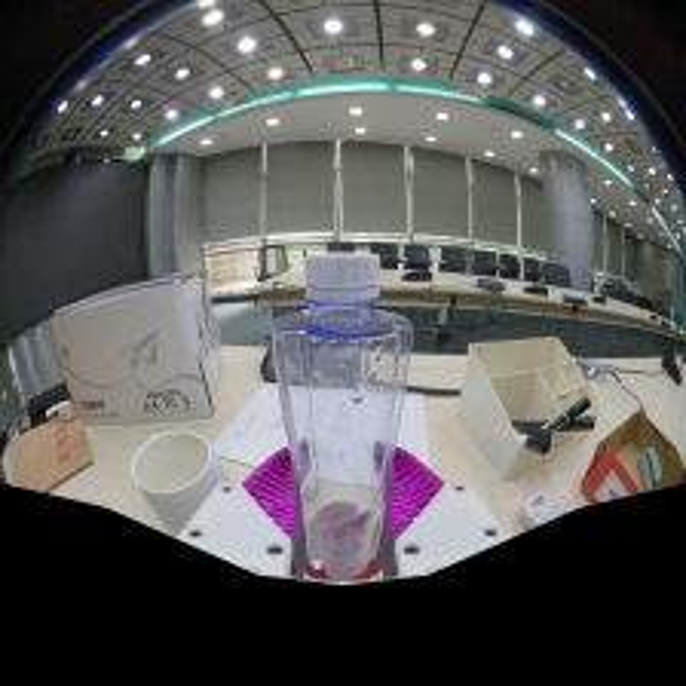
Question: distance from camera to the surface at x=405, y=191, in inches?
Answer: Estimated at 179.1 inches.

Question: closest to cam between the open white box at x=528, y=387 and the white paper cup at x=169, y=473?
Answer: the white paper cup

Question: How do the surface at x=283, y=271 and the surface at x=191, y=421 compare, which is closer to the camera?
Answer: The surface at x=191, y=421, it seems.

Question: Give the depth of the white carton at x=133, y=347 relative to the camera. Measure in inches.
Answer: Its depth is about 11.9 inches.

